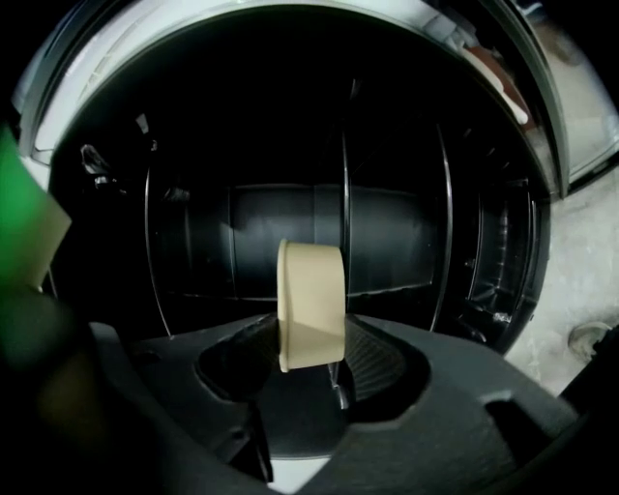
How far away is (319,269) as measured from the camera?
103 mm

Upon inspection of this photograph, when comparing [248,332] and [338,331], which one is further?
[338,331]

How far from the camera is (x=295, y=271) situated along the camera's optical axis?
100 millimetres

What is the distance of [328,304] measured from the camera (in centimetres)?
9.7

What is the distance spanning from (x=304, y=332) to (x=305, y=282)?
0.112 feet

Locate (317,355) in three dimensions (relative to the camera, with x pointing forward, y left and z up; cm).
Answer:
(9.1, -0.5, -8.0)

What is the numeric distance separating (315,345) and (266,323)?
0.039 meters

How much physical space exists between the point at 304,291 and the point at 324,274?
19 mm

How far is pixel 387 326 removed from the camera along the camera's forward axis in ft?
0.221

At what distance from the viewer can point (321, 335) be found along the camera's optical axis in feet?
0.301

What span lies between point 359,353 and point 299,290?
0.183 feet

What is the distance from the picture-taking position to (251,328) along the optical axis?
7.0cm

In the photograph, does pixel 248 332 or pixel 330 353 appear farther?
pixel 330 353

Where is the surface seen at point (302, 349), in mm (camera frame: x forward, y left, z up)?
(90, 6, -73)

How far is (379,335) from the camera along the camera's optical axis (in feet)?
0.203

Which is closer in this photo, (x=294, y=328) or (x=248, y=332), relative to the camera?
(x=248, y=332)

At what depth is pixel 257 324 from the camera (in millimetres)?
76
